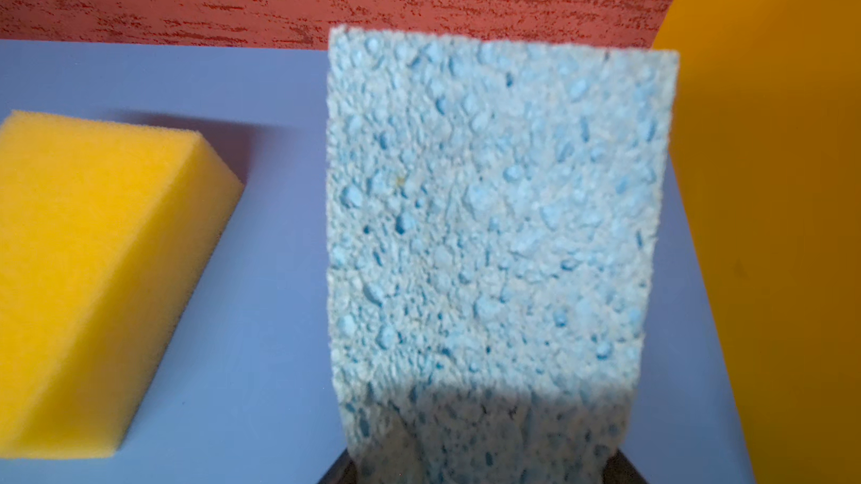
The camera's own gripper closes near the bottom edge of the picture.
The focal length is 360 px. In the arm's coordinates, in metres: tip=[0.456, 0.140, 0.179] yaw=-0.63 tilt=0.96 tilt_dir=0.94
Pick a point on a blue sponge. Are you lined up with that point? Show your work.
Blue sponge: pixel (496, 147)
Where the gripper would land, going straight down: (470, 461)
Offset right in the picture ≈ 0.006 m
Offset up in the picture ≈ 0.050 m
Picture right, in the arm's axes = (cos(yaw), sin(yaw)) = (cos(-0.63), sin(-0.63)) = (0.808, -0.589)
Picture up, in the arm's axes = (-sin(yaw), cos(yaw)) = (0.589, 0.808)
Move = offset right × picture right + offset up × picture up = 0.006 × (0.808, -0.589) + 0.050 × (0.589, 0.808) = (0.034, 0.037) m
New position = tip + move = (0.456, 0.140) + (0.034, 0.037) = (0.490, 0.177) m
Distance to move = √(0.034² + 0.037²) = 0.050 m
Lined up (within 0.02 m)? 0.050 ≥ 0.02, so no
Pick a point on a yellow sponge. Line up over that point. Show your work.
Yellow sponge: pixel (103, 206)
Where the gripper would land, going straight down: (470, 461)
Offset right in the picture ≈ -0.117 m
Offset up in the picture ≈ 0.068 m
Picture right, in the arm's axes = (cos(yaw), sin(yaw)) = (cos(-0.63), sin(-0.63)) = (0.808, -0.589)
Picture up, in the arm's axes = (-sin(yaw), cos(yaw)) = (0.589, 0.808)
Move = offset right × picture right + offset up × picture up = -0.117 × (0.808, -0.589) + 0.068 × (0.589, 0.808) = (-0.054, 0.124) m
New position = tip + move = (0.456, 0.140) + (-0.054, 0.124) = (0.402, 0.264) m
Distance to move = √((-0.054)² + 0.124²) = 0.135 m
Lined up before the move (within 0.02 m)? 0.135 ≥ 0.02, so no
